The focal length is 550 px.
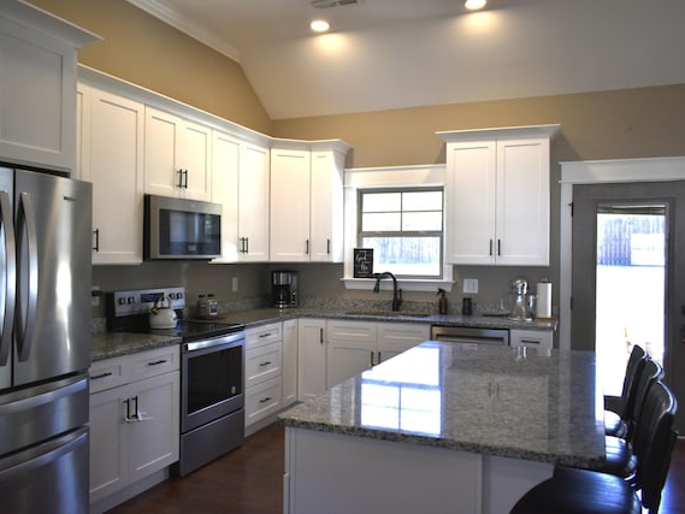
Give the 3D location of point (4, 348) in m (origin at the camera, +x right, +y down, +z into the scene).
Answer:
(-1.30, 0.35, 2.11)

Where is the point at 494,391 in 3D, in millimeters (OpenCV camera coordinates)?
(580, 516, 2131)

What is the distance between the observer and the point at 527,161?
174 inches

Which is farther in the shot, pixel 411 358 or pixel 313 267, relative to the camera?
pixel 313 267

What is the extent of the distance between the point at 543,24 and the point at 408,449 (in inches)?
143

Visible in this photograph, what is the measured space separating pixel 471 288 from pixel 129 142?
3040 mm

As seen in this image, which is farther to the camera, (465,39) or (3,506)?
(465,39)

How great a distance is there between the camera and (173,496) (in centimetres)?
317

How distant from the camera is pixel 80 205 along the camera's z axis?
2.47m

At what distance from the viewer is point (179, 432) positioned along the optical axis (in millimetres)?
3363

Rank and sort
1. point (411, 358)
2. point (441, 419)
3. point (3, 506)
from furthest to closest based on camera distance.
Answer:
point (411, 358) > point (3, 506) > point (441, 419)

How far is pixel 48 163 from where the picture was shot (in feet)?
8.15

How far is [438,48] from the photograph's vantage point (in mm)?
4517

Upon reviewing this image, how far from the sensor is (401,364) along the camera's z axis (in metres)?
2.63

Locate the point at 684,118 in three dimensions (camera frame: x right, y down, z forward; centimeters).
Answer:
(267, -108, 437)

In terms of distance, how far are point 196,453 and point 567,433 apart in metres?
2.56

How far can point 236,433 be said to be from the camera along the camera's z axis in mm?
3912

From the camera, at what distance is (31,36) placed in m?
2.39

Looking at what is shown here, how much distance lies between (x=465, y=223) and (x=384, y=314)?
107 cm

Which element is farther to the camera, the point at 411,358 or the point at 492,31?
the point at 492,31

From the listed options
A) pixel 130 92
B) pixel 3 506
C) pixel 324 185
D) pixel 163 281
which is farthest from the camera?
pixel 324 185

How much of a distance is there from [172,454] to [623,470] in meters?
2.42

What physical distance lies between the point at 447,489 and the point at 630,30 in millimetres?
3827
